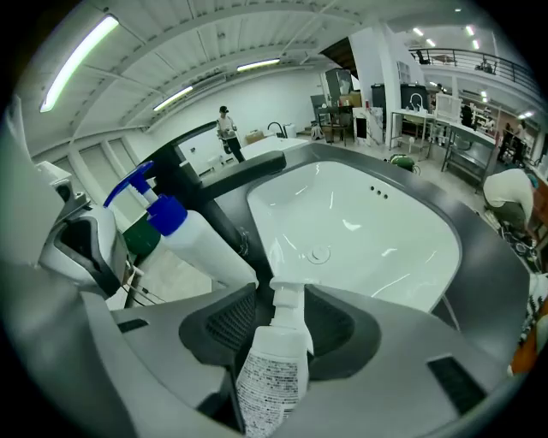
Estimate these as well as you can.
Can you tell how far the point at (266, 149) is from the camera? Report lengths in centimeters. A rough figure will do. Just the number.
182
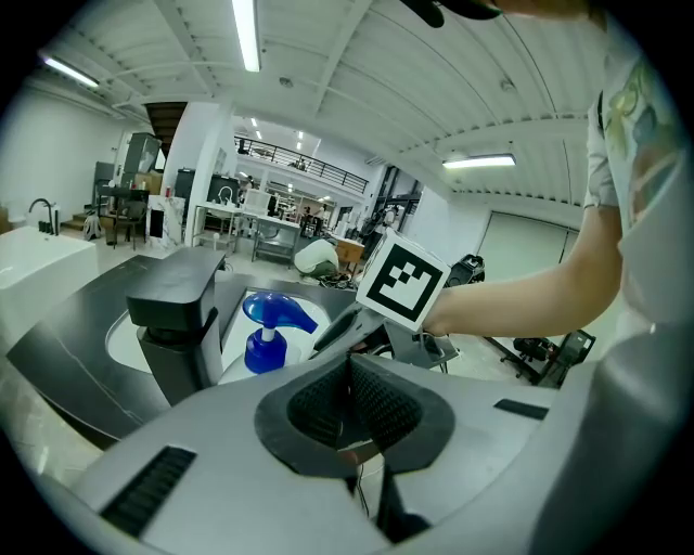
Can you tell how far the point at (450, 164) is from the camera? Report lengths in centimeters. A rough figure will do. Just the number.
235
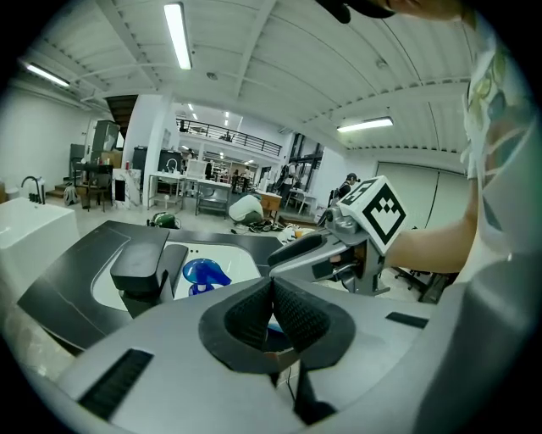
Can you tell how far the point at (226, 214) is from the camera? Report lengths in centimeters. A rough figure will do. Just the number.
313
